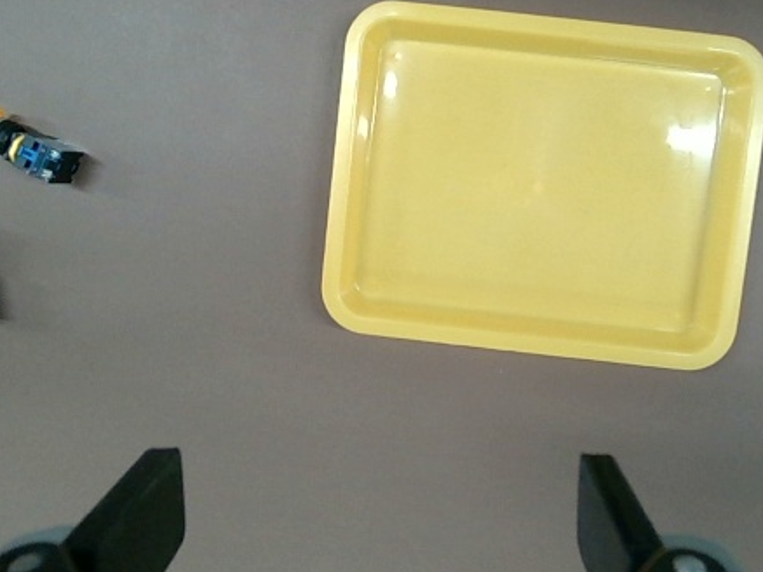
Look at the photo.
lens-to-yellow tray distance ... 55.7 centimeters
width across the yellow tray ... 33.3 centimeters
